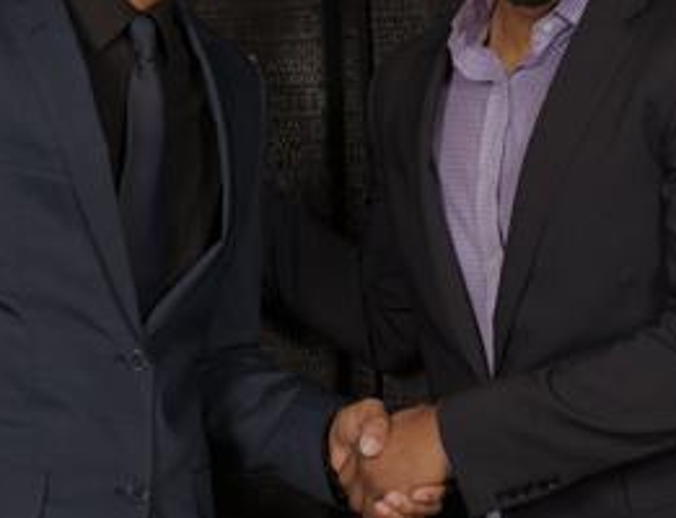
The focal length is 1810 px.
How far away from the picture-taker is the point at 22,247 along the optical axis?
1773 millimetres

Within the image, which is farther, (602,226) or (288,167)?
(288,167)

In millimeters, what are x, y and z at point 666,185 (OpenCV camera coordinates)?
(342, -77, 1883)

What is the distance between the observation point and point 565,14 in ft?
6.50

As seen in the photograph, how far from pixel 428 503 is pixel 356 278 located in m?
0.39

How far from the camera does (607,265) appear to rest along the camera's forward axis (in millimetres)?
1893

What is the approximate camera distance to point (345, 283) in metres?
2.24

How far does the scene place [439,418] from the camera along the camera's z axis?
74.0 inches

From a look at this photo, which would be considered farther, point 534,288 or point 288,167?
point 288,167

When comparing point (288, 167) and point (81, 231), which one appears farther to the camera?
point (288, 167)

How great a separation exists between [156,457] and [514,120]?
53cm

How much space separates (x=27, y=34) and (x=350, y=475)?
1.99 feet

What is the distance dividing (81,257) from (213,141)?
0.86ft

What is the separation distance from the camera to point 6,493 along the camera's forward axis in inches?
68.3

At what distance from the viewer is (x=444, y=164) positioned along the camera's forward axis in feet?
6.61

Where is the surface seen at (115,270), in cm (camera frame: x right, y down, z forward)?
(-22, 1, 178)

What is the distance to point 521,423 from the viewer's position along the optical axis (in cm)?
184

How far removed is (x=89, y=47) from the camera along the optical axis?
1.88 meters

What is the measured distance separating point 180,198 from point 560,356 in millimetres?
434

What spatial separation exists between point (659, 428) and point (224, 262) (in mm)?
498

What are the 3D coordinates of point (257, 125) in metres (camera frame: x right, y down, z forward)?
(-0.09, -0.15, 2.08)
